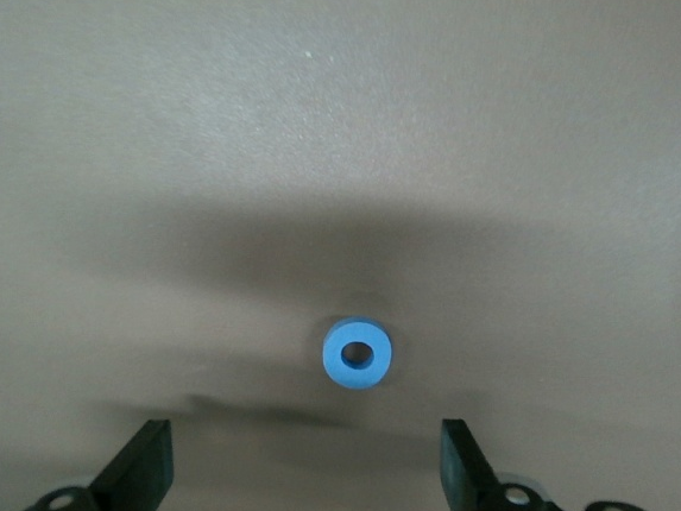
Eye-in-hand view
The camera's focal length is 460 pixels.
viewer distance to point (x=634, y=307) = 17 centimetres
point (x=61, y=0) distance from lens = 14 centimetres
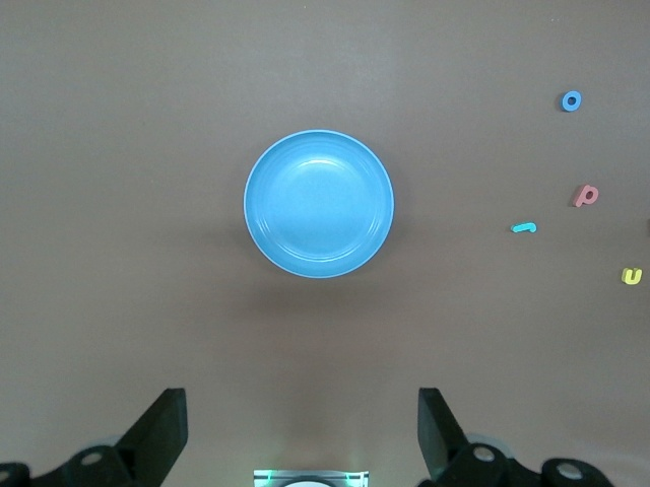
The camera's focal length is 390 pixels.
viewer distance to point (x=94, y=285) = 56 centimetres
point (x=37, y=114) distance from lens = 50 centimetres
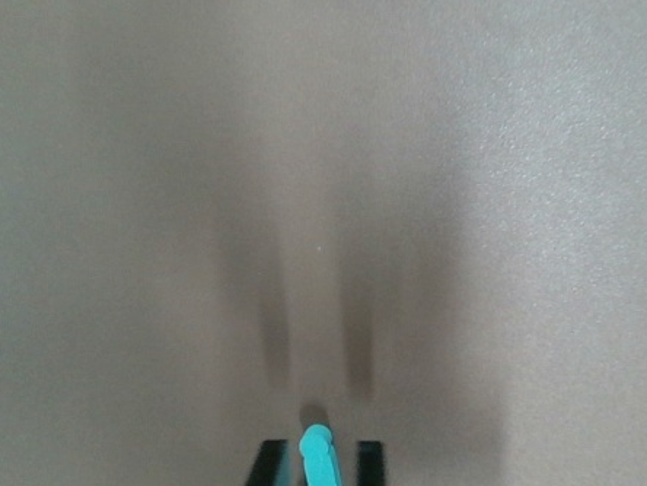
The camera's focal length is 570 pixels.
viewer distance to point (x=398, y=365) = 18 centimetres
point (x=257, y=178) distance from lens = 18 centimetres
